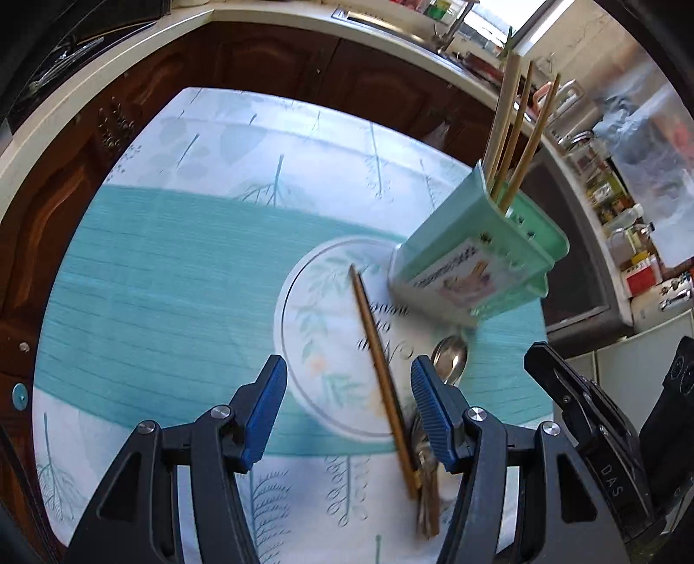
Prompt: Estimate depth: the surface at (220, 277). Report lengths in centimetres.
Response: About 21.6 centimetres from the camera.

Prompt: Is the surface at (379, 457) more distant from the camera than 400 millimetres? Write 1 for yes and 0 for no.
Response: 0

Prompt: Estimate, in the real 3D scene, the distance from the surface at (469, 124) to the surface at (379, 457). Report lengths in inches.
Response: About 36.0 inches apart.

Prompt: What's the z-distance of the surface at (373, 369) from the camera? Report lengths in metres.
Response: I'd say 0.235 metres.

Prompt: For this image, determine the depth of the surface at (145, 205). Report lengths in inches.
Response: Around 8.2 inches.

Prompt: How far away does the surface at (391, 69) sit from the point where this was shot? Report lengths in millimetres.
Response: 528 millimetres or so.

